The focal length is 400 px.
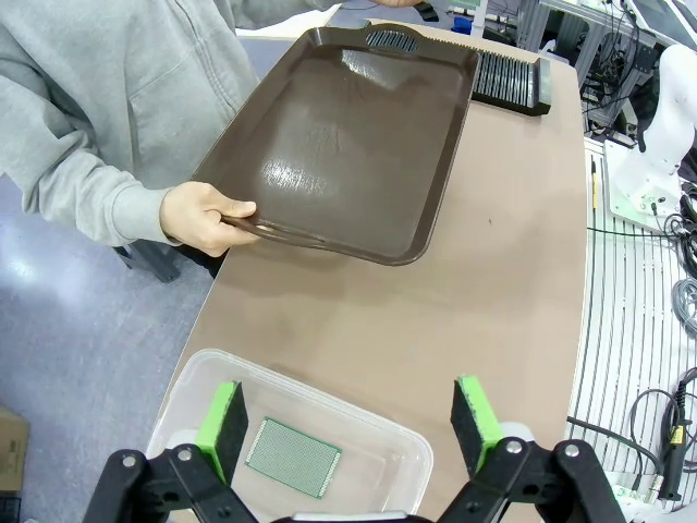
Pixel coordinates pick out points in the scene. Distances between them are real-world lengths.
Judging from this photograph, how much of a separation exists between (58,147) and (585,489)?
584mm

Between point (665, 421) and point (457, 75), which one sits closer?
point (457, 75)

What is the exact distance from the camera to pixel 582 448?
0.084 meters

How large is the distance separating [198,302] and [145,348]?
11.67 inches

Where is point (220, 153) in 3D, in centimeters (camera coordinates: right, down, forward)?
(-17.4, -15.3, 49.6)

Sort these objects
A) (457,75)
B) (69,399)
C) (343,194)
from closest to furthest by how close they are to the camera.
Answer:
1. (343,194)
2. (457,75)
3. (69,399)

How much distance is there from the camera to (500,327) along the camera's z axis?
0.563 m

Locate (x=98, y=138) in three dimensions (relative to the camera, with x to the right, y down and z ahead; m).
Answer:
(-0.360, -0.184, 0.463)

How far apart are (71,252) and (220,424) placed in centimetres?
204.3

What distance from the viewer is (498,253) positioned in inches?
24.19

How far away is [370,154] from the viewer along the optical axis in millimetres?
489

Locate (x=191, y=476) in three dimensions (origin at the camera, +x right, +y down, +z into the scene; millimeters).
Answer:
(-41, 54, 85)

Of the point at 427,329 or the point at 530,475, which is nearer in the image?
the point at 530,475

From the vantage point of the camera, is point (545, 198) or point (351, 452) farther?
point (545, 198)

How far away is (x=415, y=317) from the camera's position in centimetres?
57.8

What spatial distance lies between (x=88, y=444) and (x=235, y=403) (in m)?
1.657

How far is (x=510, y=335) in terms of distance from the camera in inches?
21.96

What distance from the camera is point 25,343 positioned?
56.66 inches

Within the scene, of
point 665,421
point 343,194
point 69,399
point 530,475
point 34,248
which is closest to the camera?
point 530,475

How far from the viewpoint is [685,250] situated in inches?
28.53

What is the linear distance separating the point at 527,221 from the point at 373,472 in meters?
0.479

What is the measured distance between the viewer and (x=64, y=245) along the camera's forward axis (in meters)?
1.651

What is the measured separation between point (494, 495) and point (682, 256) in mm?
1037
